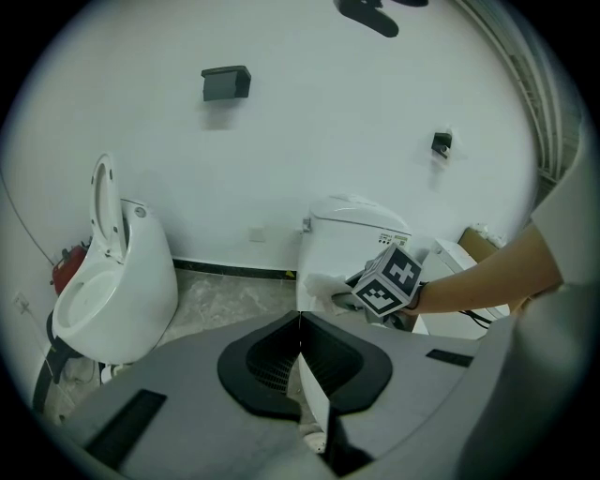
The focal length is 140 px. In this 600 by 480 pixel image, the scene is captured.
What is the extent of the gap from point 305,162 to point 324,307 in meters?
0.592

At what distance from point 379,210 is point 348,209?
0.113 m

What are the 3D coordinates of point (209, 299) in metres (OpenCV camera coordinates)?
(-0.554, 0.379, 0.748)

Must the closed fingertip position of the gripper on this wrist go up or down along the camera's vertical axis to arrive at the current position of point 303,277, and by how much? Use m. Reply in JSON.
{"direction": "down", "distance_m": 0.088}

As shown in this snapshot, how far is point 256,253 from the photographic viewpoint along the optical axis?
0.853 m

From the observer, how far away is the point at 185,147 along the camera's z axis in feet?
1.670

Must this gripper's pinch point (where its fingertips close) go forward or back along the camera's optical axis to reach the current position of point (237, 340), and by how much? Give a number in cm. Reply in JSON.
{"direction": "back", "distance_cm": 4.9}

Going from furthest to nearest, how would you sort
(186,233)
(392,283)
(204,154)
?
(186,233) > (204,154) > (392,283)

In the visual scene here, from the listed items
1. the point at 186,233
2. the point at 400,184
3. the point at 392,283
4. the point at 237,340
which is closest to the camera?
the point at 237,340

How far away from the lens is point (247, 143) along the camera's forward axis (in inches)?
21.44

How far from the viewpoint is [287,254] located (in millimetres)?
869

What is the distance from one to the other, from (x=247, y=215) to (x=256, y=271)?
40.1cm

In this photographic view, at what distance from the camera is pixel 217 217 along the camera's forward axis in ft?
2.348

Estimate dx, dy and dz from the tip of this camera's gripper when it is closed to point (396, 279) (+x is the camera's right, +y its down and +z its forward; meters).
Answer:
(0.120, 0.002, 0.052)

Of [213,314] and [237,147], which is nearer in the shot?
[237,147]

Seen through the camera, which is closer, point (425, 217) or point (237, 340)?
point (237, 340)

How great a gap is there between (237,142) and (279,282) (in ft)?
2.852

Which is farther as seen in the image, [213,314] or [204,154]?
[213,314]

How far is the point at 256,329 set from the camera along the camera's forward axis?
0.245 feet

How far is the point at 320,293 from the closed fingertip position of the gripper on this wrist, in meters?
0.226

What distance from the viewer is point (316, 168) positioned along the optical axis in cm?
62.0

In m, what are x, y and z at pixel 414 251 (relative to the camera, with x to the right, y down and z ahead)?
(0.916, 0.107, 0.938)

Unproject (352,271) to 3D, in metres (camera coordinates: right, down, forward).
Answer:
(0.192, 0.121, 0.490)

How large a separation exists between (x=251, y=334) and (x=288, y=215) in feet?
2.266

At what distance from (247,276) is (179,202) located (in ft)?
2.081

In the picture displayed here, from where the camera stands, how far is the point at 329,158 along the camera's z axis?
0.600 meters

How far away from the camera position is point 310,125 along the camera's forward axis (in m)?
0.520
